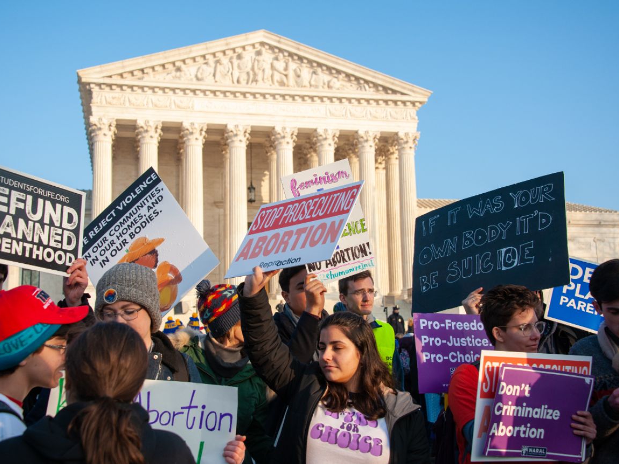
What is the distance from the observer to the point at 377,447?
3.65 m

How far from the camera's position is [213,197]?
4109 centimetres

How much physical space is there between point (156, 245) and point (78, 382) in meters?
3.90

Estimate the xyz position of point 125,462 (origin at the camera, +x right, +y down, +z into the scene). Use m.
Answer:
(-0.64, 0.80, 2.27)

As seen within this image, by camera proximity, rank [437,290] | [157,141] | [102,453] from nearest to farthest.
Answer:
[102,453] → [437,290] → [157,141]

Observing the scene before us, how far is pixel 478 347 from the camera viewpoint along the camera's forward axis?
5544 mm

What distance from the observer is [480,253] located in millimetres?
6166

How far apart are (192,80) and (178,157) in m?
5.41

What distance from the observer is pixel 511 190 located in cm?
616

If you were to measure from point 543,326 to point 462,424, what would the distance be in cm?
90

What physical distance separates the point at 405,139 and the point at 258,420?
35.0m

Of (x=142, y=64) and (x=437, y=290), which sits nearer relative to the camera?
(x=437, y=290)

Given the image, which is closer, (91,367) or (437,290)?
(91,367)

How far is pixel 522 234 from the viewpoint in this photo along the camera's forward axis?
5.93 meters

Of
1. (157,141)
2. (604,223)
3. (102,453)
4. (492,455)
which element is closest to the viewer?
(102,453)

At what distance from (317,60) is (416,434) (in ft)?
119

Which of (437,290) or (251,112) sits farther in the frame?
(251,112)

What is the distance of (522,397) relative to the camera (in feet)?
12.1

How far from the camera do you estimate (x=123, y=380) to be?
96.9 inches

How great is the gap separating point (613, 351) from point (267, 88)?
1360 inches

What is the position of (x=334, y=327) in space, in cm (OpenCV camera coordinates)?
(15, 57, 390)

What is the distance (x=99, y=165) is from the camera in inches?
1339

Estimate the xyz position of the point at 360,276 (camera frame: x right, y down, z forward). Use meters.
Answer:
(0.49, 0.43, 6.38)
